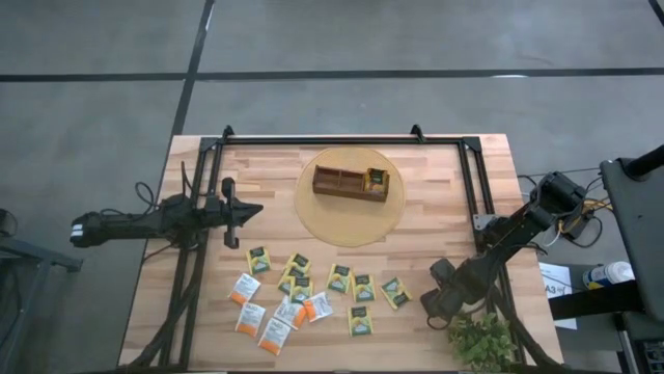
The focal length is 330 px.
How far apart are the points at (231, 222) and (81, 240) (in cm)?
39.5
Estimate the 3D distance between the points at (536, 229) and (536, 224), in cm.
0.9
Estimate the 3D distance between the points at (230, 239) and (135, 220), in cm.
26.3
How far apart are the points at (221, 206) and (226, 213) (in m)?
0.027
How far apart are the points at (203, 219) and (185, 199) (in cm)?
7.9
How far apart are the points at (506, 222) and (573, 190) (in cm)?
20.8
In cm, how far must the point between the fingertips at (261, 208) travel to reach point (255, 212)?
1.9
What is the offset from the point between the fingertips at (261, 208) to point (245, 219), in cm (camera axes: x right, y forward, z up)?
-4.5, 0.7, -3.1
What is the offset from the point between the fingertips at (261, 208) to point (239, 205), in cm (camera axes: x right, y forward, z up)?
-5.7, -1.0, 0.9
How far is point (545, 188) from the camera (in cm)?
68.4
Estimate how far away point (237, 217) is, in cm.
83.8
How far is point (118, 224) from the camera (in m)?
0.836
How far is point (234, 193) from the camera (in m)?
0.916
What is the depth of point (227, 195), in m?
0.869
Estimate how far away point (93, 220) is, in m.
0.829
